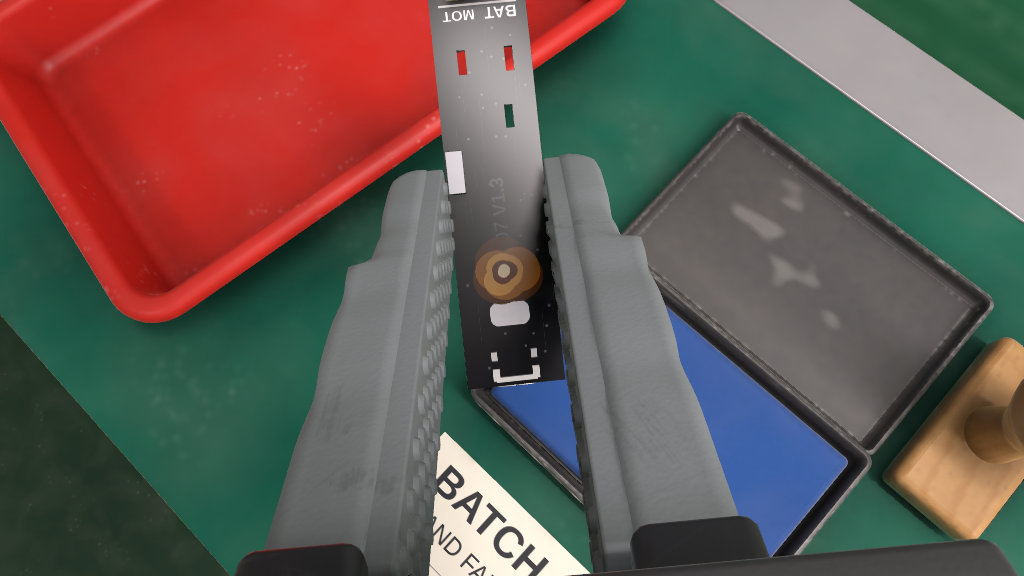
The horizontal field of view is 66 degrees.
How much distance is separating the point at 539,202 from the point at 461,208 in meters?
0.02

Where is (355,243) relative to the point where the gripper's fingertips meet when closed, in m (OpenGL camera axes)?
(-0.055, -0.002, -0.127)

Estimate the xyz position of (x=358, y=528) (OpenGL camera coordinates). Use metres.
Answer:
(-0.016, -0.025, -0.082)

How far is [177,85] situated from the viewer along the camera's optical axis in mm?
315

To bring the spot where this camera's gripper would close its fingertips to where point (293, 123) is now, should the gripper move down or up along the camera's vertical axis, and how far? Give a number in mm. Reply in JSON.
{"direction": "up", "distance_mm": 45}

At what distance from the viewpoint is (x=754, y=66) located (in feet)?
1.00

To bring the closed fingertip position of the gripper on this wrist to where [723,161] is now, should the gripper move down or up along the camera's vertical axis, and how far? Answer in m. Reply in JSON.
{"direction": "up", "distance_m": 0.028}

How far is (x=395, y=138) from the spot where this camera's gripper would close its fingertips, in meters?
0.12

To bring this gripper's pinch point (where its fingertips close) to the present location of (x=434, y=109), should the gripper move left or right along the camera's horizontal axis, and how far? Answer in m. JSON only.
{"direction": "left", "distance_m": 0.024}

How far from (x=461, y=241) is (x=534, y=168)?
0.072 feet

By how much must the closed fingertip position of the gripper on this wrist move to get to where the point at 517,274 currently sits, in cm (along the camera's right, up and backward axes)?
(0.4, -1.6, 0.1)

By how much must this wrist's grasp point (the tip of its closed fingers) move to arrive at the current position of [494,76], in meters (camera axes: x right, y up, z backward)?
(-0.001, 0.026, 0.001)

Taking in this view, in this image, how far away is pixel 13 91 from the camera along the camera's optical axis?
294 millimetres

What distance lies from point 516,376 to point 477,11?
3.05 inches

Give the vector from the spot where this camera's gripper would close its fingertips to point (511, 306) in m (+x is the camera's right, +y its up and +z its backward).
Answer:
(0.003, -0.023, 0.001)

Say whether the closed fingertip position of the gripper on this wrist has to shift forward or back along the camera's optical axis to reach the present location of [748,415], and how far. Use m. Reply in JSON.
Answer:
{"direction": "forward", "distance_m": 0.087}

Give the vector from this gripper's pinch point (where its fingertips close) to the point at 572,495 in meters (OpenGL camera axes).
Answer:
(0.023, -0.088, -0.097)

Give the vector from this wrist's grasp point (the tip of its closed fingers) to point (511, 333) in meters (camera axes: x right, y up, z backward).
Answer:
(0.003, -0.028, 0.001)

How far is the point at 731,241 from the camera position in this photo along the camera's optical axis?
28.3 cm

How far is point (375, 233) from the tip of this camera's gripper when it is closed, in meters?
0.14
